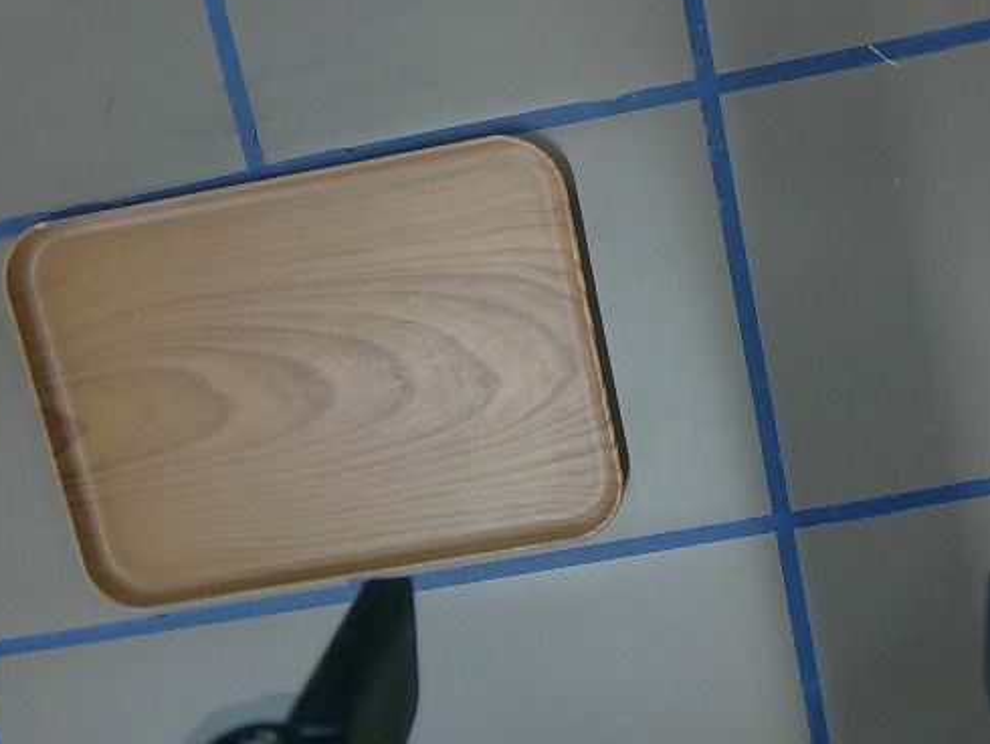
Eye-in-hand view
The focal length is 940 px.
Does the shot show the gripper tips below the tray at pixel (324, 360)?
Yes.
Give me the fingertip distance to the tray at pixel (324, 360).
395 mm.
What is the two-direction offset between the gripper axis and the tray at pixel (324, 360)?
Left 178 mm and down 37 mm.
